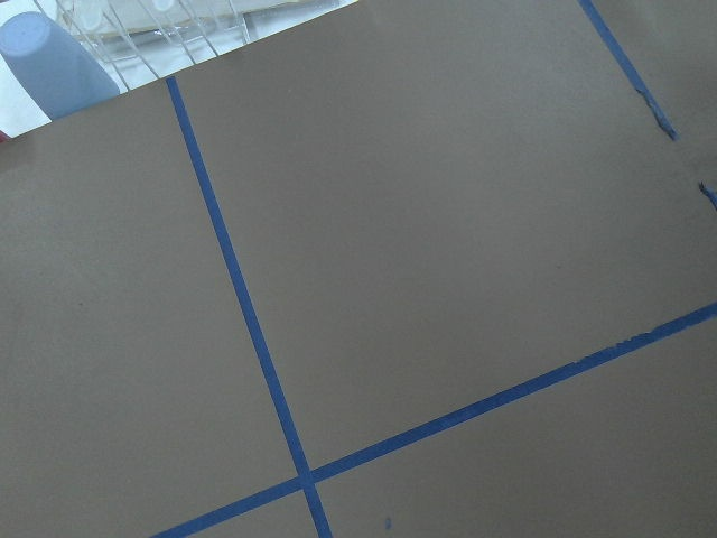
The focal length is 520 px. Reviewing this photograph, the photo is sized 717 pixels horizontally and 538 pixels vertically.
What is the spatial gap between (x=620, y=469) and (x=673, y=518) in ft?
0.163

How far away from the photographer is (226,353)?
0.444 metres

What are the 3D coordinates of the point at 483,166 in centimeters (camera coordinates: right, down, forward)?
(11.1, -9.5, 46.7)

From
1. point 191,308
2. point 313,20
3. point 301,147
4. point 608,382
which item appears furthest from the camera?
point 313,20

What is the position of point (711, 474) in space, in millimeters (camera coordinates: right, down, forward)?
(267, 153, 391)

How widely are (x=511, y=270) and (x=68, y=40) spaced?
1.510ft

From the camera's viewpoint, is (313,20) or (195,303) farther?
(313,20)

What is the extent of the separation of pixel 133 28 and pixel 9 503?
511 mm

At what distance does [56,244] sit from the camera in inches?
18.93

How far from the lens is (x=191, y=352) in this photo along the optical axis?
0.447m

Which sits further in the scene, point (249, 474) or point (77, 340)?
point (77, 340)

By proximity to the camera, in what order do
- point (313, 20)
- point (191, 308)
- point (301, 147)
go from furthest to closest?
point (313, 20)
point (301, 147)
point (191, 308)

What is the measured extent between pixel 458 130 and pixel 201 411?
0.335 m

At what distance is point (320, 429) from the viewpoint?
1.387ft

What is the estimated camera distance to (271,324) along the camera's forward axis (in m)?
0.447

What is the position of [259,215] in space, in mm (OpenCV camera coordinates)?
(-90, -51, 473)

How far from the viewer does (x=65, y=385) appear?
0.448m

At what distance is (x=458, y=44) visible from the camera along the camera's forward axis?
50.0 cm

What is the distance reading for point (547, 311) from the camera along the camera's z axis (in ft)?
1.416

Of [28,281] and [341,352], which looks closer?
[341,352]

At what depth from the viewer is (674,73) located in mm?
475

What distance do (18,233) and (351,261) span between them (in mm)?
315

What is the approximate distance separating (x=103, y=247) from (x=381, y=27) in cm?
33.7
